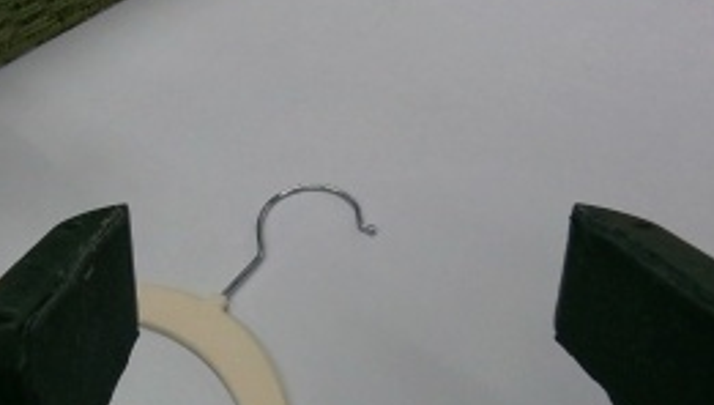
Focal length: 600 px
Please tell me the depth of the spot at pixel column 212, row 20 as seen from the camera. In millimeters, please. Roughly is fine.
400
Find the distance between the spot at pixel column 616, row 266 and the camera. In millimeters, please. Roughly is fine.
90
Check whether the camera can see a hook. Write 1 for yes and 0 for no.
1
